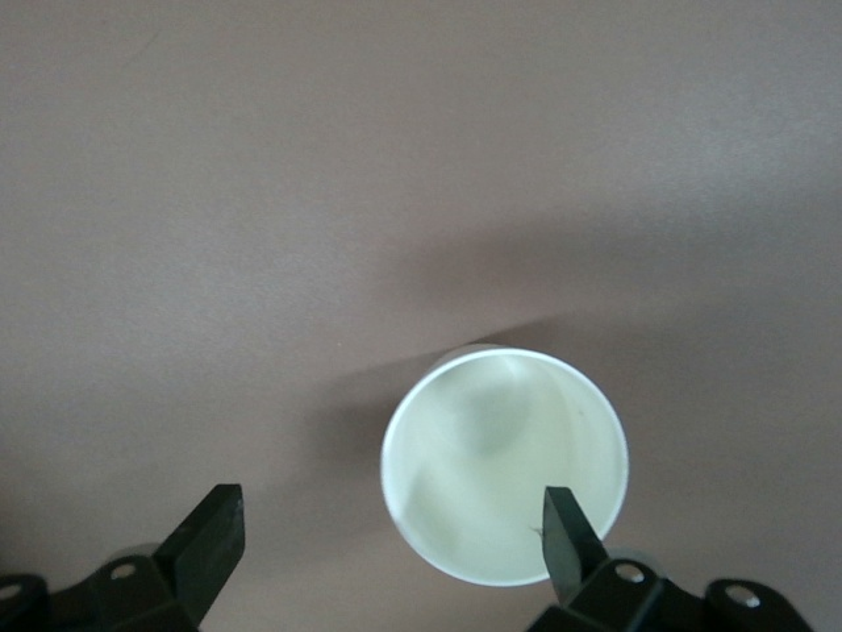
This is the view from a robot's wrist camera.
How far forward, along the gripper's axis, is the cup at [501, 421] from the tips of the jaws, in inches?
3.0
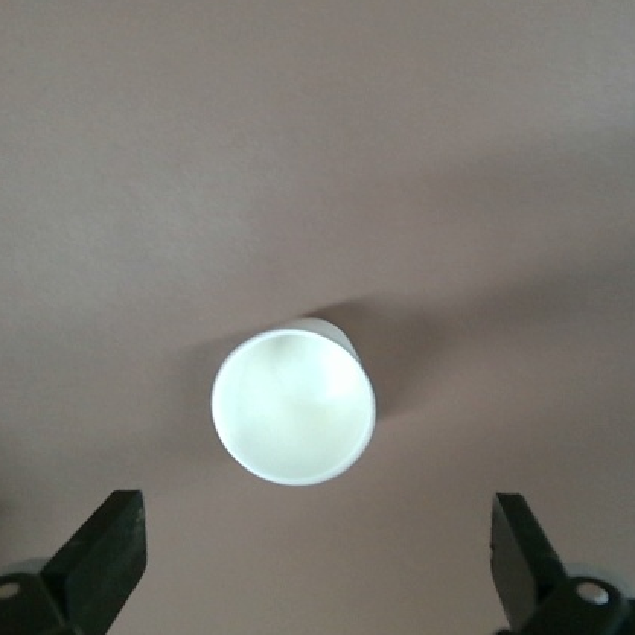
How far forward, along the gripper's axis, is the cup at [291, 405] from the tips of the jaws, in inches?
7.8
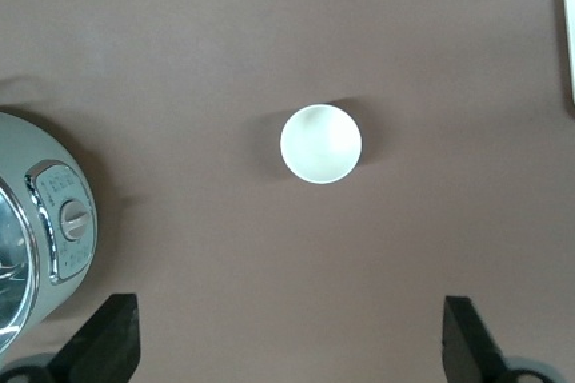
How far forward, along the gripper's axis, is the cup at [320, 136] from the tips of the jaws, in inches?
14.1
